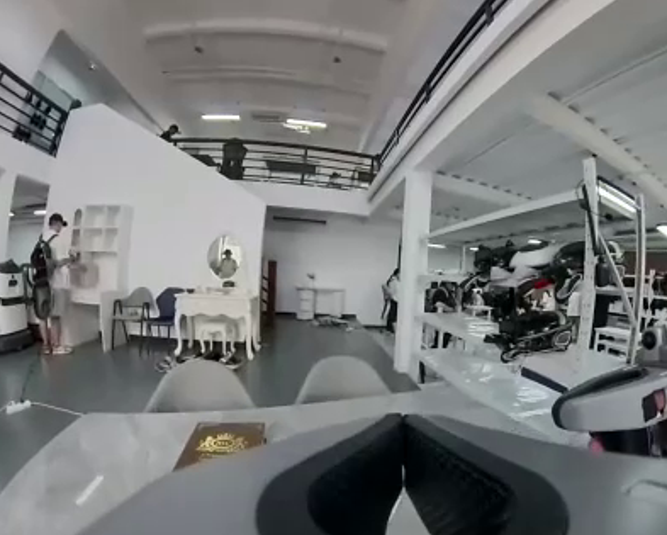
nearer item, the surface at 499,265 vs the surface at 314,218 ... the surface at 499,265
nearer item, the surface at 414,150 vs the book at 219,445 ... the book at 219,445
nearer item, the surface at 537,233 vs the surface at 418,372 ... the surface at 537,233
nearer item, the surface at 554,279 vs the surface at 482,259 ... the surface at 554,279
